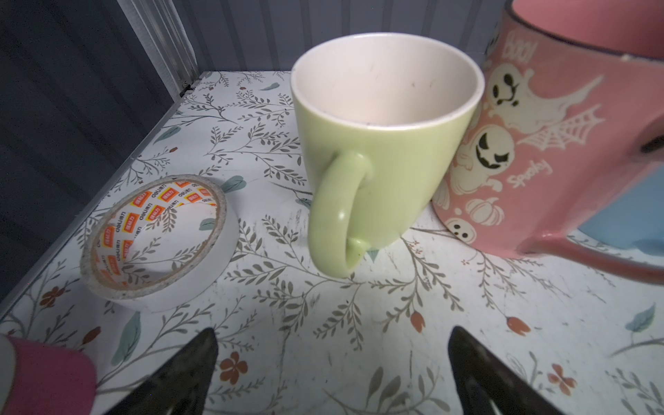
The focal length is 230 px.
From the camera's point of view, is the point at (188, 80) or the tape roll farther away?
point at (188, 80)

